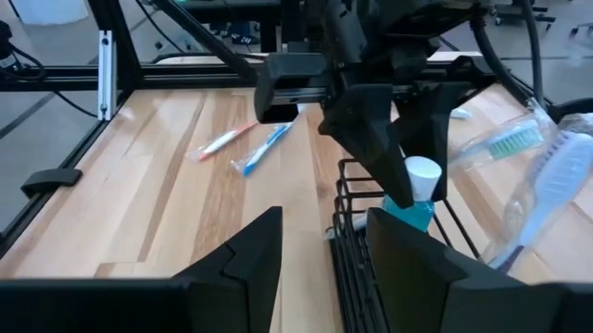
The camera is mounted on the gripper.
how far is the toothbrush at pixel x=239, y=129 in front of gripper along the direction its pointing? Around 35.3 cm forward.
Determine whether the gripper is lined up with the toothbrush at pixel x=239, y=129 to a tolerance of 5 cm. No.
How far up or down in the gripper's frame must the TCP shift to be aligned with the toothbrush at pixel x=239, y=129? Shift 5.2 cm down.
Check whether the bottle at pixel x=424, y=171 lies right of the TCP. Yes.
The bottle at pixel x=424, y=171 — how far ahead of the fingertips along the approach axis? Looks like 7.4 cm.
